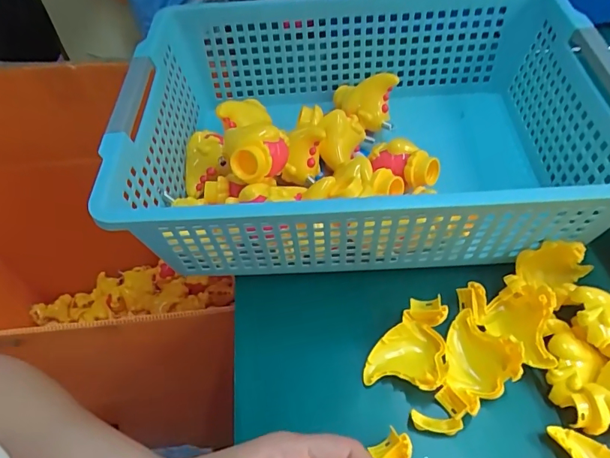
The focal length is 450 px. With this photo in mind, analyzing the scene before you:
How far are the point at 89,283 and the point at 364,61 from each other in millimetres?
874

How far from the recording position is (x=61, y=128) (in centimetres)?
74.5

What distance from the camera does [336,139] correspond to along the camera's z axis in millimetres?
430

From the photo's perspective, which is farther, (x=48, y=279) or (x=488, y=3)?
(x=48, y=279)

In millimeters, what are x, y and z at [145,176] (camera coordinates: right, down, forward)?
(-128, -42, 364)

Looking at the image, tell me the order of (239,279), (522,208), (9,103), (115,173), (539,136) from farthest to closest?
(9,103)
(539,136)
(239,279)
(115,173)
(522,208)

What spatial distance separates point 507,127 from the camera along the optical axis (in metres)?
0.52

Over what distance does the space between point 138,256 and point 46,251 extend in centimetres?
20.4

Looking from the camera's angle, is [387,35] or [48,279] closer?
[387,35]

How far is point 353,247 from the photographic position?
13.82 inches

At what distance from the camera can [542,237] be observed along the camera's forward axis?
1.121 feet

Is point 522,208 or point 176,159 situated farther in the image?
point 176,159

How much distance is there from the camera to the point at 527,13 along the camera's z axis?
17.39 inches

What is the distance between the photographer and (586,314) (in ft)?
1.02

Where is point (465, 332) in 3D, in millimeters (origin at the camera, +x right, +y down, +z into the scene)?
(120, 78, 340)

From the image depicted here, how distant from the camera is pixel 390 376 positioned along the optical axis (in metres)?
0.33

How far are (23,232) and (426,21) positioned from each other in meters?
0.88

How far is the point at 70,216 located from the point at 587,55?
0.90m

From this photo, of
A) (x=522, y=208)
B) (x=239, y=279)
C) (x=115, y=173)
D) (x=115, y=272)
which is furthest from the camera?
(x=115, y=272)

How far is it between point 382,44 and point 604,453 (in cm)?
39.7

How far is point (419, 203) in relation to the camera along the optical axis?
0.935 feet

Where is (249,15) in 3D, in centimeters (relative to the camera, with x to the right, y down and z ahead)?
(-5.5, -21.1, 44.9)

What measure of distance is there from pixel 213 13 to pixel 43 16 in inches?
27.68
